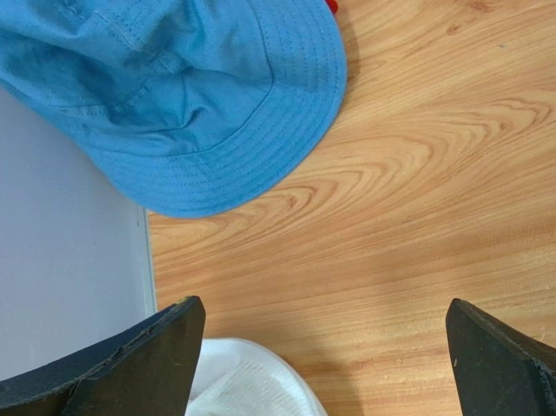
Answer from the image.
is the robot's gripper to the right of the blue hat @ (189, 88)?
yep
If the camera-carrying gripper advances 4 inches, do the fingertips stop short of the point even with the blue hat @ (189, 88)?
yep
